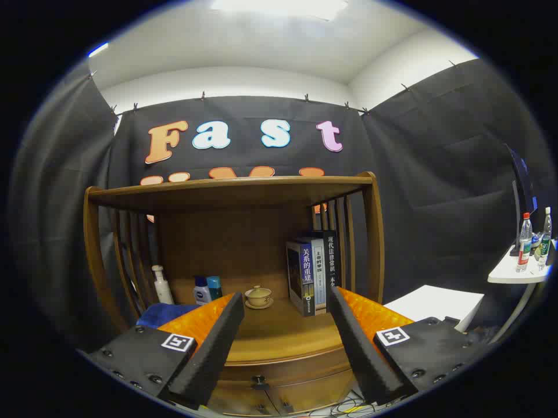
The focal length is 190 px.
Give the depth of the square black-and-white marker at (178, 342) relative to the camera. 5.6 cm
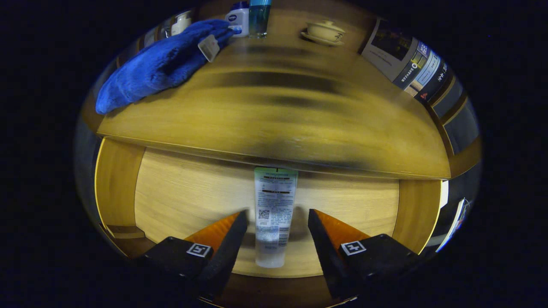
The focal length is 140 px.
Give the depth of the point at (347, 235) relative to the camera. 8.6 cm
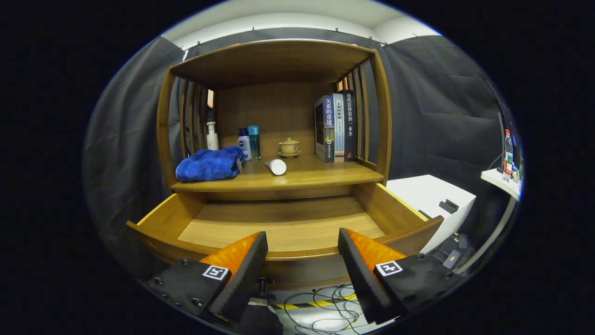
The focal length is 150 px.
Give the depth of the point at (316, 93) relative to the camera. 58.0 cm
